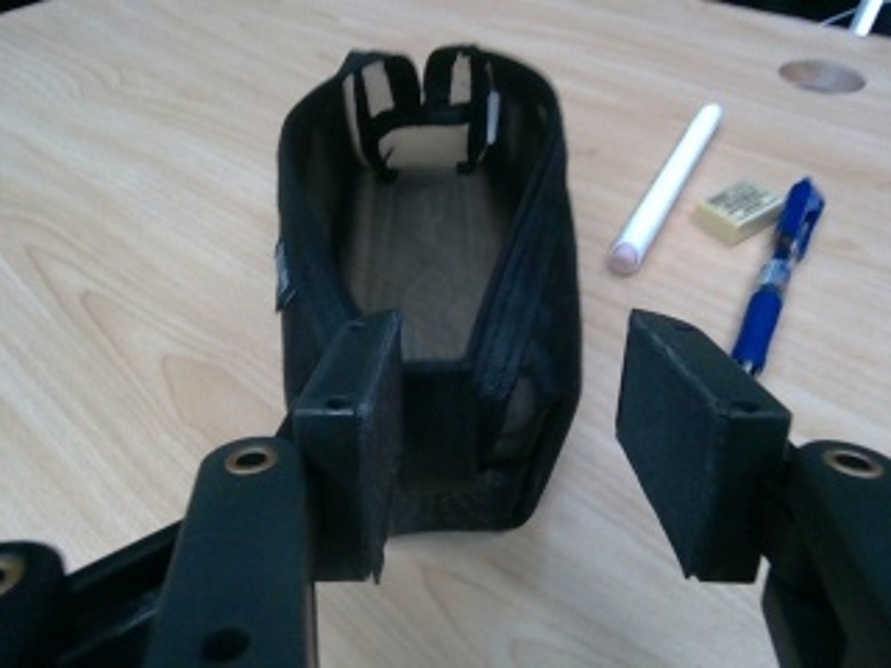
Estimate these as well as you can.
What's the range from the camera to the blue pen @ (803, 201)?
26.8 cm
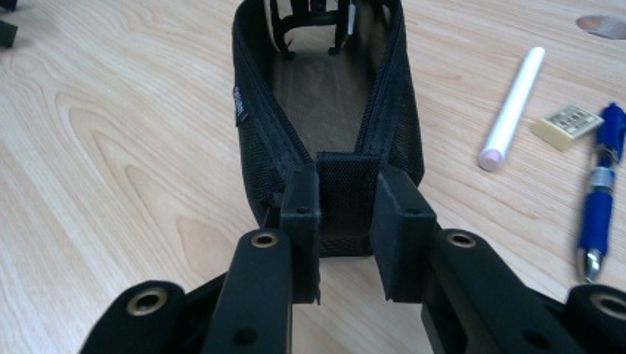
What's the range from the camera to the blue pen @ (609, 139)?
19.5 cm
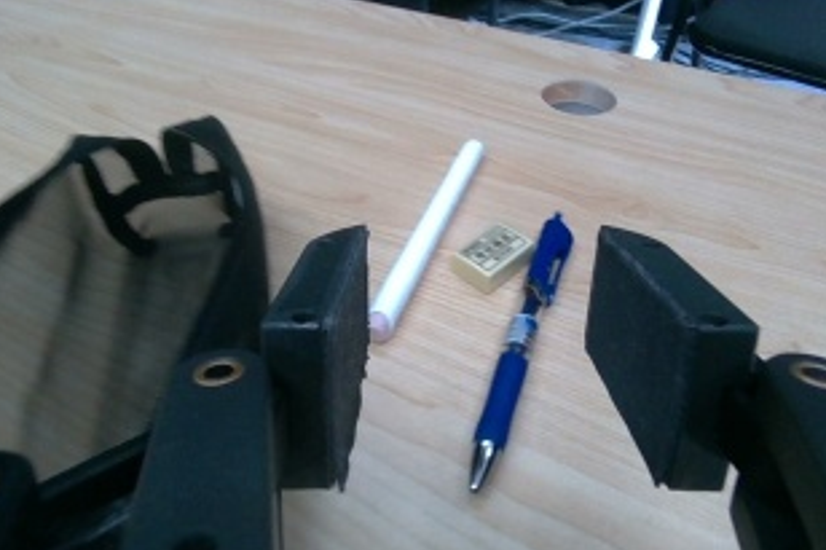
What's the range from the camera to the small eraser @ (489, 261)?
25.7 cm
